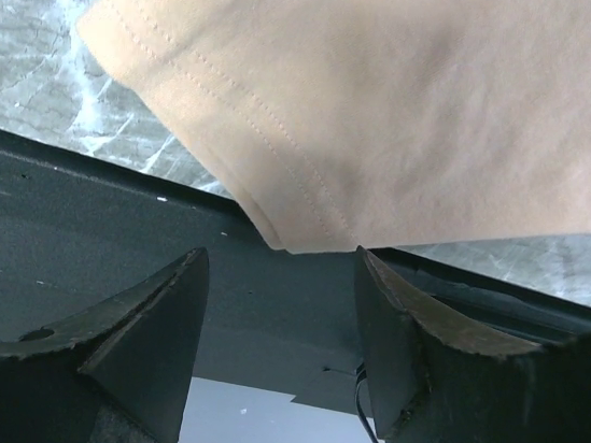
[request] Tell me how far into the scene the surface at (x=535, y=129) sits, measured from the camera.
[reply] 0.138 metres
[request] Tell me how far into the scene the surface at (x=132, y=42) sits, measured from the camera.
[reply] 0.114 metres
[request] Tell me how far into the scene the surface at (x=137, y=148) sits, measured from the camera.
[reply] 0.140 metres
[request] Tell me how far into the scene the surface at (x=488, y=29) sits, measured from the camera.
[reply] 0.117 metres
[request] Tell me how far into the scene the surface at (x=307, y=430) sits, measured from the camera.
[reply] 0.284 metres
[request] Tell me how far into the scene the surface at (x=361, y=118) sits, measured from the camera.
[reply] 0.135 metres
